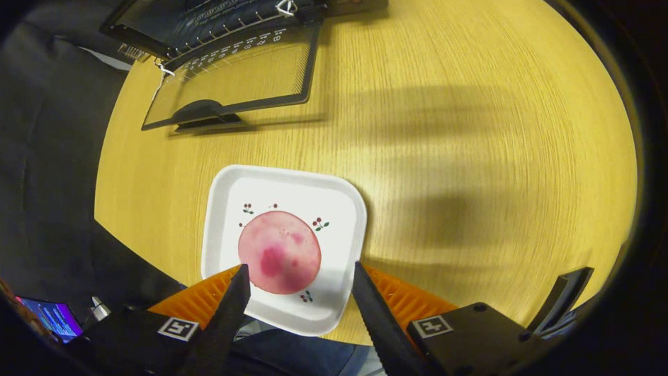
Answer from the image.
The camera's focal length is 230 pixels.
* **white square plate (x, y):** (341, 213)
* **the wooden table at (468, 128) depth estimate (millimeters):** 157
